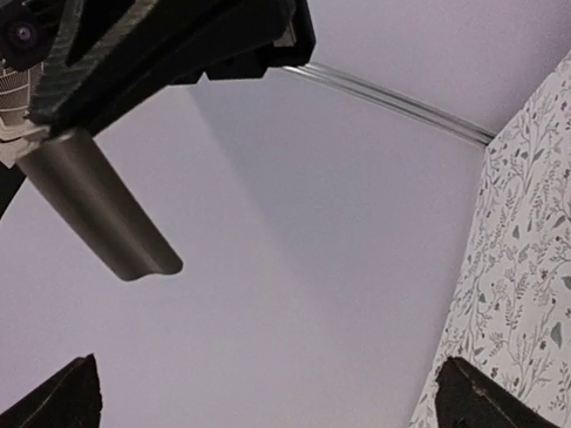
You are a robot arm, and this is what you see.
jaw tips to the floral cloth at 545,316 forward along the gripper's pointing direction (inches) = 8
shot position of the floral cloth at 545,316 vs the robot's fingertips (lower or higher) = higher
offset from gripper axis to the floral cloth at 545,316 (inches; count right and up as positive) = (13, -8)
